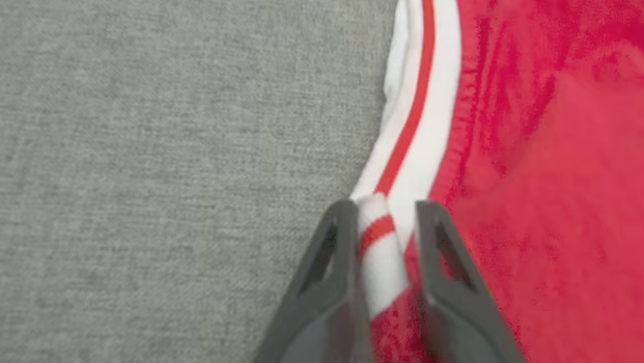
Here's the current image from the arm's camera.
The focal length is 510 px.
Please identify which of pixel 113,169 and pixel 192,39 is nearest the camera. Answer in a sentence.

Looking at pixel 113,169 and pixel 192,39, the camera sits closer to pixel 113,169.

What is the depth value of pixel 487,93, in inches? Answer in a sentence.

Seen from the camera, pixel 487,93 lies at a depth of 5.6 inches.

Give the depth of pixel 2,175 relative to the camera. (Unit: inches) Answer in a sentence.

The range from the camera to pixel 2,175 is 4.9 inches.

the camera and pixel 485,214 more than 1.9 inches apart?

Yep.

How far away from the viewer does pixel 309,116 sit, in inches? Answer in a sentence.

Relative to the camera, pixel 309,116 sits at a depth of 5.4 inches.

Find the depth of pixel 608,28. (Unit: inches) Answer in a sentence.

From where the picture was taken, pixel 608,28 is about 5.8 inches away.

